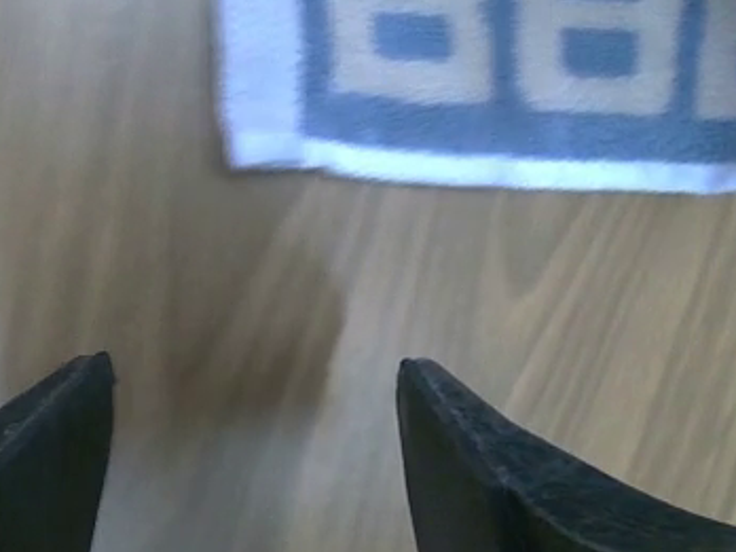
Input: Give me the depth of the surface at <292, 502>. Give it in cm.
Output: Approx. 17.8 cm.
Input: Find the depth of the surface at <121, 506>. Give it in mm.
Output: Approx. 167 mm.
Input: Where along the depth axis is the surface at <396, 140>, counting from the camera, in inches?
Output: Approx. 6.6 in.
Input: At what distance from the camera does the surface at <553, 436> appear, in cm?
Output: Approx. 19.3 cm.
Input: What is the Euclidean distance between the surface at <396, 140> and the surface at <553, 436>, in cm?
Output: Approx. 7.8 cm.
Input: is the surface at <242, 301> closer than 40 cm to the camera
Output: Yes.
